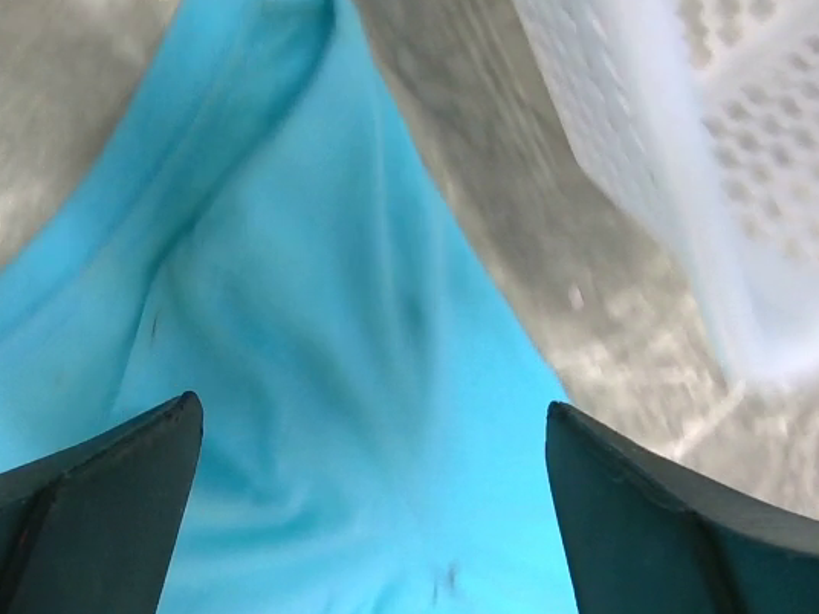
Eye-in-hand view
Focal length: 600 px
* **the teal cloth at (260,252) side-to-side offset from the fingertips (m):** 0.040 left
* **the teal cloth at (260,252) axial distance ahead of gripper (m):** 0.068
